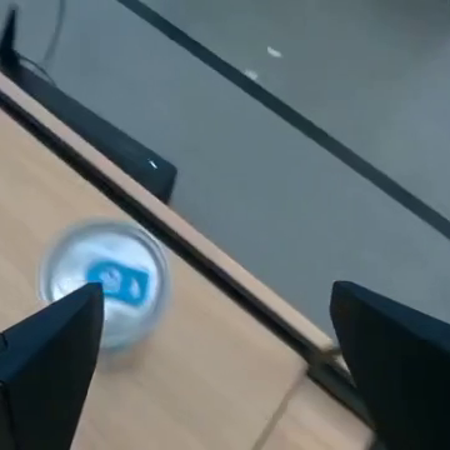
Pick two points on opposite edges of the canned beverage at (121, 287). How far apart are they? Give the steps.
Real size ≈ 5.5 cm
Opposite edges: (61, 238), (159, 318)
Apparent size = √((159 − 61)² + (318 − 238)²) = 127 px
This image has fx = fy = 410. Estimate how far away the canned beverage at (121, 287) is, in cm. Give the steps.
Distance = focal length × real size ÷ apparent size = 410 × 5.5 ÷ 127 = 17.8 cm
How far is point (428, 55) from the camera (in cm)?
182.4
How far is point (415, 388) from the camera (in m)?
0.074
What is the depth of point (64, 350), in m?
0.079
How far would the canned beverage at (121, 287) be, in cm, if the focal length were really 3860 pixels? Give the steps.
Distance = focal length × real size ÷ apparent size = 3860 × 5.5 ÷ 127 = 167.2 cm
